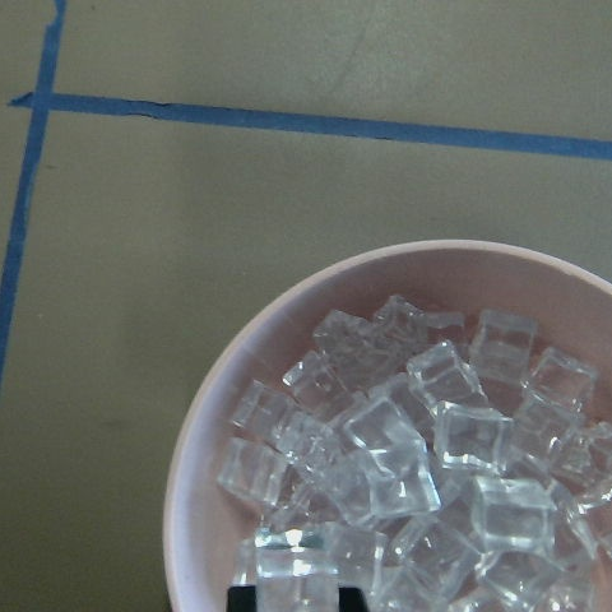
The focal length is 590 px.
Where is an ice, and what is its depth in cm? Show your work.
Pixel: (505, 334)
Endpoints: (493, 379), (509, 313)
Span in the image = √((509 − 493)² + (379 − 313)²) = 68 px
Real span ≈ 2.9 cm
Distance from the camera = focal length × real span / span in the image = 590 × 2.9 / 68 = 25.2 cm
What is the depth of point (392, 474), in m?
0.221
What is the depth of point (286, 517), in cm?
25.6
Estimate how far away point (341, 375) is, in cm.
26.2
